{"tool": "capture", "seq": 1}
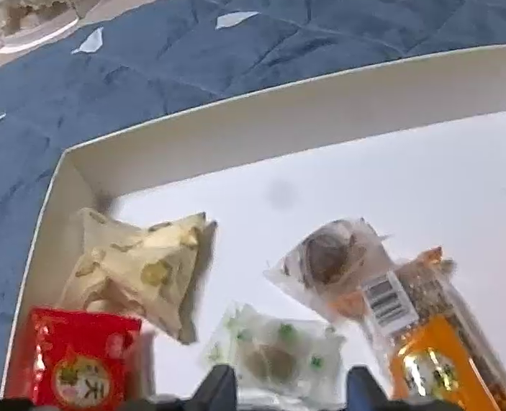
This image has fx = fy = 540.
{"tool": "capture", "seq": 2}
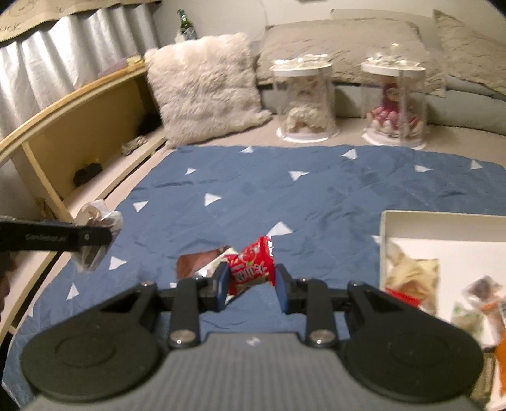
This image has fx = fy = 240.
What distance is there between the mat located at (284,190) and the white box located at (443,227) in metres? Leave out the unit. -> 0.300
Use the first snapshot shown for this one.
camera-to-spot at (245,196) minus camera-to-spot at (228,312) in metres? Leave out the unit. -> 0.056
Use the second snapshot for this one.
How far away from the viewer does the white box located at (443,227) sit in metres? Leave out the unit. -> 0.266
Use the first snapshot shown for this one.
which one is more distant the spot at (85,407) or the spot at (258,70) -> spot at (258,70)
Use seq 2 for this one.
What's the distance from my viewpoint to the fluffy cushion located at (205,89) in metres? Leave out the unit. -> 0.634
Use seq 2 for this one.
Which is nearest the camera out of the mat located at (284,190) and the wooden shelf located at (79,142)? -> mat
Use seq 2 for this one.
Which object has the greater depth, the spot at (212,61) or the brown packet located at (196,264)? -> spot at (212,61)
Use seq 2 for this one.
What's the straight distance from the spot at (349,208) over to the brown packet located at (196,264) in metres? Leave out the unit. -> 0.267
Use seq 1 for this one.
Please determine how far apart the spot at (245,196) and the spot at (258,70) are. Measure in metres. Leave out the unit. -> 0.136
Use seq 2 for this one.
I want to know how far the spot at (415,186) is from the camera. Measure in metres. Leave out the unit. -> 0.371
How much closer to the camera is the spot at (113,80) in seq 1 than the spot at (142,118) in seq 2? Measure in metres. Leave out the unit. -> 0.456
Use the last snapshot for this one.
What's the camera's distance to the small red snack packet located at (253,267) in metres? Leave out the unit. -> 0.134
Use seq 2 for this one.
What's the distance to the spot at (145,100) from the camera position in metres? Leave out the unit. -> 0.915
